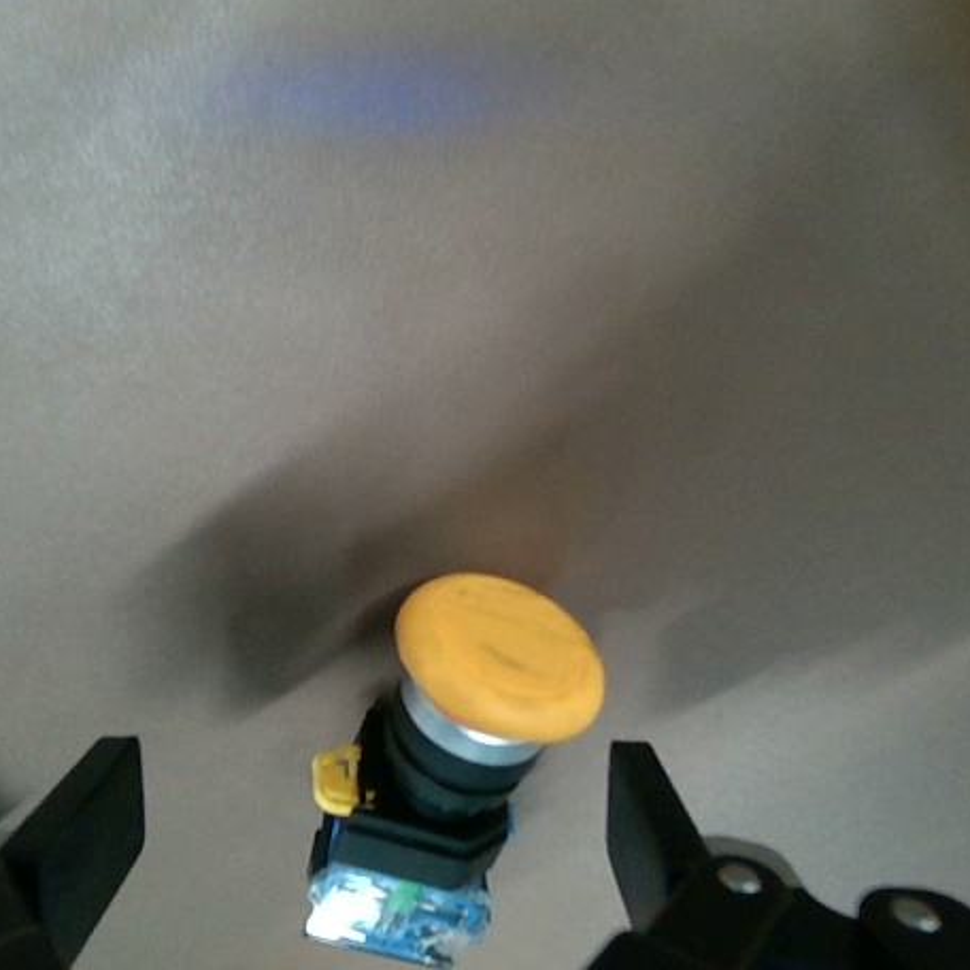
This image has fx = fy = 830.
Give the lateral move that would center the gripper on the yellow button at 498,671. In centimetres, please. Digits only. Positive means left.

-2.1

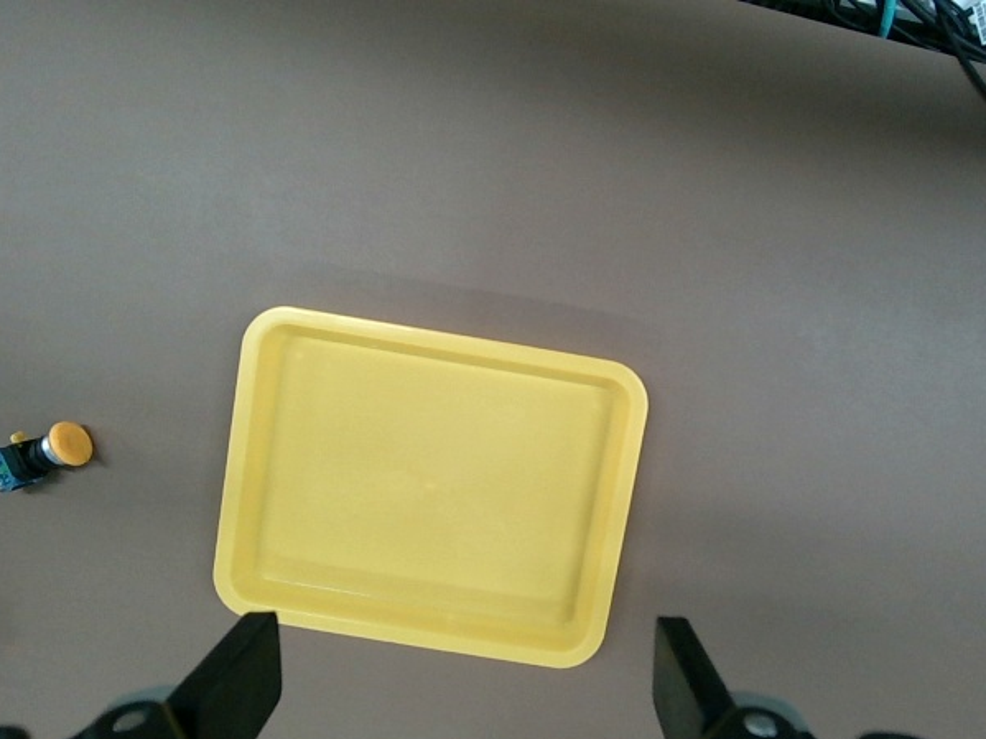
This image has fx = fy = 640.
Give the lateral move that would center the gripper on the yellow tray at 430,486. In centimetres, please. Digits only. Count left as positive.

5.9

